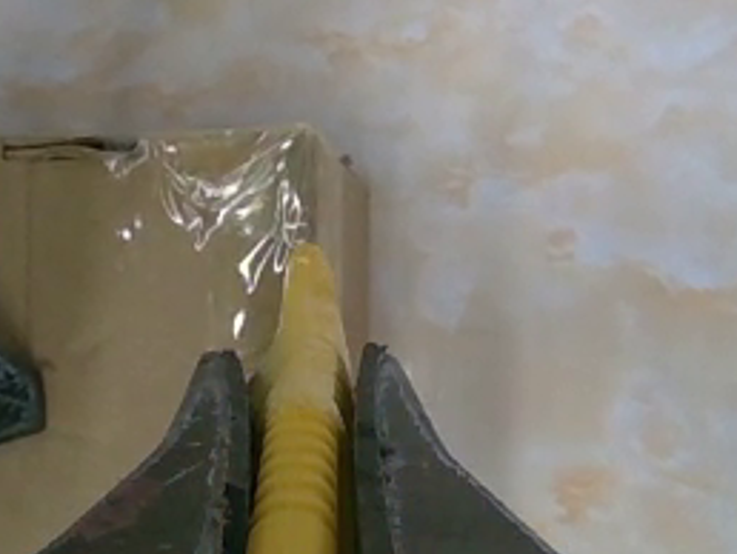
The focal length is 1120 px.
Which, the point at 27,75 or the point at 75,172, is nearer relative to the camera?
the point at 75,172

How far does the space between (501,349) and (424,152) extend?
51mm

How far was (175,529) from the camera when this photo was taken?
3.54 inches

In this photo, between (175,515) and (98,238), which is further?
(98,238)

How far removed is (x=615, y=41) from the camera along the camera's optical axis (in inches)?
10.64

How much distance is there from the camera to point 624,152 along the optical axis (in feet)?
0.879

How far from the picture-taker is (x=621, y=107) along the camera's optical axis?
26.9 centimetres

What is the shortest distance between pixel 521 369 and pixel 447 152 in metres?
0.055

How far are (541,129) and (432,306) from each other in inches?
1.98

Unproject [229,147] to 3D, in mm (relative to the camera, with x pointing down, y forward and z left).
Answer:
(-25, 217, 27)

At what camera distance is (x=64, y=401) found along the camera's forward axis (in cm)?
22.1

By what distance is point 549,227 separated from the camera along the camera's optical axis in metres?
0.269

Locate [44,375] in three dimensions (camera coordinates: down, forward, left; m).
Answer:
(0.019, 0.221, 0.064)

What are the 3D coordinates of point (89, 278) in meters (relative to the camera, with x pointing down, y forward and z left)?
(0.000, 0.219, 0.055)

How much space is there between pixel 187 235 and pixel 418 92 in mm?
86

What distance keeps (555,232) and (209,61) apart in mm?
98

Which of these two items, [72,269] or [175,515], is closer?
[175,515]

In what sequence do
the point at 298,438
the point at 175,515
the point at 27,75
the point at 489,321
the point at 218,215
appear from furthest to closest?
the point at 27,75 → the point at 489,321 → the point at 218,215 → the point at 298,438 → the point at 175,515

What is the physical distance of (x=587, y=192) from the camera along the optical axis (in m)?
0.268

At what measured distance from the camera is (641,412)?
263 mm

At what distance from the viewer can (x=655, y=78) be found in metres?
0.268

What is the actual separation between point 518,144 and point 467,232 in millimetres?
25

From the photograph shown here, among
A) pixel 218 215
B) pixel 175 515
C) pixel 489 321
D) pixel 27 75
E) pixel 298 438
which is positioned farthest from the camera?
pixel 27 75
